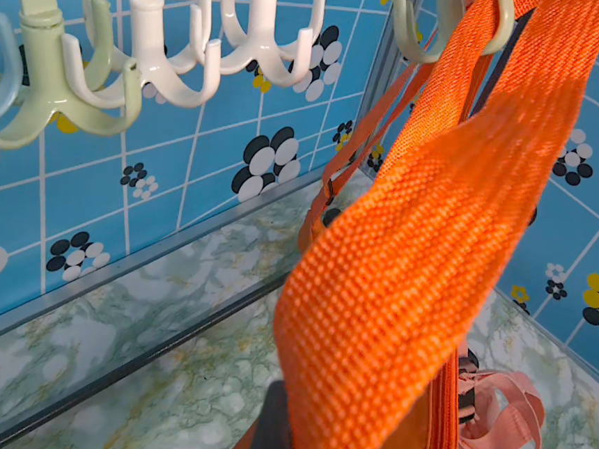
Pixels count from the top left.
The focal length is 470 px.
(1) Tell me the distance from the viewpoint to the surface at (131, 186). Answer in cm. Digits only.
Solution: 65.7
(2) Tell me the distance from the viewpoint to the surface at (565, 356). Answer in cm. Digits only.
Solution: 76.9
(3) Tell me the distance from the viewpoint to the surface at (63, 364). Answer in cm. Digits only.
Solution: 59.0
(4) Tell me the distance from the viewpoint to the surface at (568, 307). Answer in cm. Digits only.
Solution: 81.0
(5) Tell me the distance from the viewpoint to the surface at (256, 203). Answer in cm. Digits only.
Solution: 85.6
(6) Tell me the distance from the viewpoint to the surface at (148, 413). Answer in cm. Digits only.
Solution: 57.7
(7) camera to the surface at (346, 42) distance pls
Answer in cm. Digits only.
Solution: 77.1
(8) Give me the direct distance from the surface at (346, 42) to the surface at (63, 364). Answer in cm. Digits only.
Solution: 60.9
